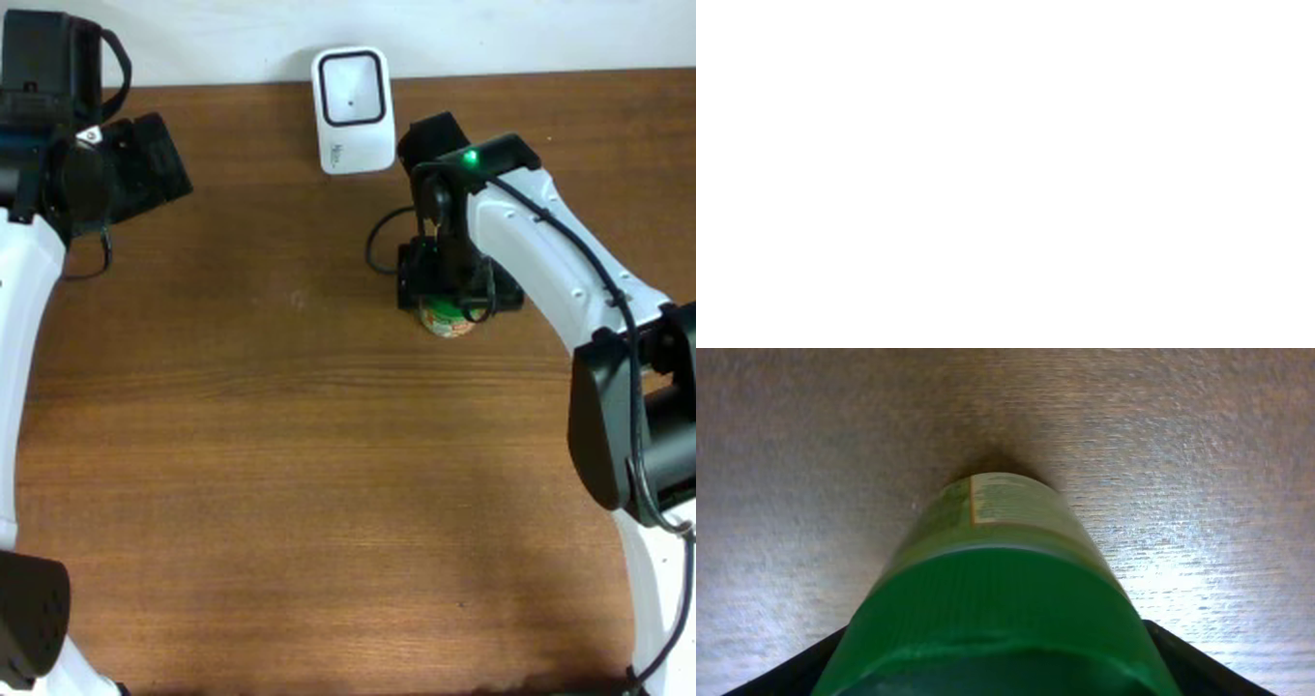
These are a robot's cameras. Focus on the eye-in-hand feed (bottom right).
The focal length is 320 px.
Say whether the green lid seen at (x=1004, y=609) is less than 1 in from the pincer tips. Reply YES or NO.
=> NO
